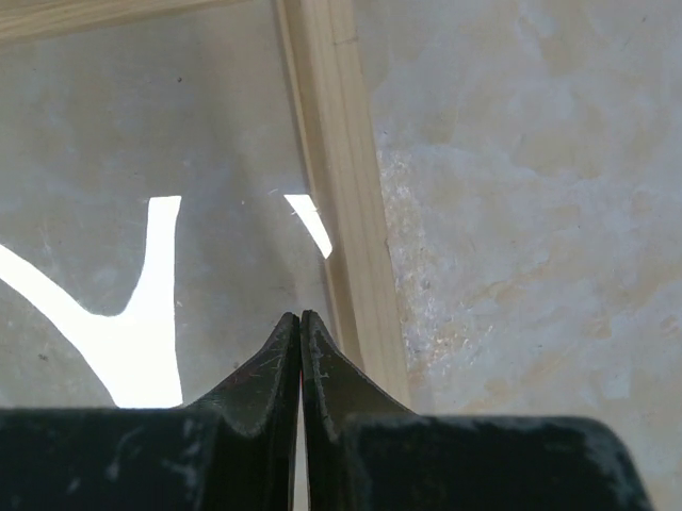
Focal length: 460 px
Along the tool's pointing axis, how far past the tip is the pane @ (51, 137), in mm? Just the number. -> 46
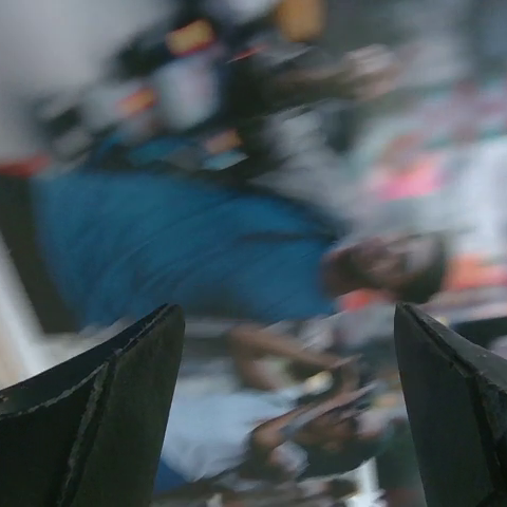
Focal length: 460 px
Along the tool's pointing axis, how far past the tip is the cloth @ (153, 238), in mm? Just the number. -> 63
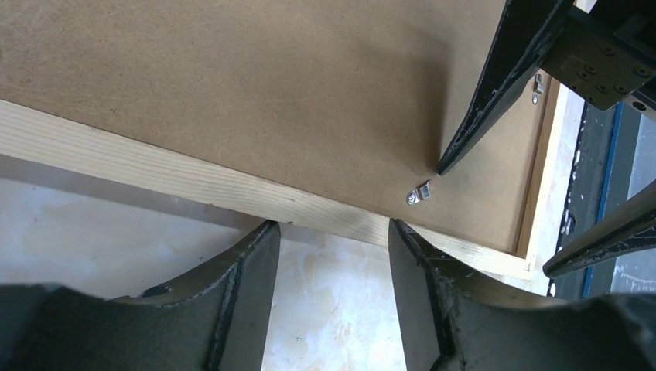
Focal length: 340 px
Along the tool's pointing axis, how far past the tip is the plain brown cardboard backing board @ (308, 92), in mm? Just the number. -> 46
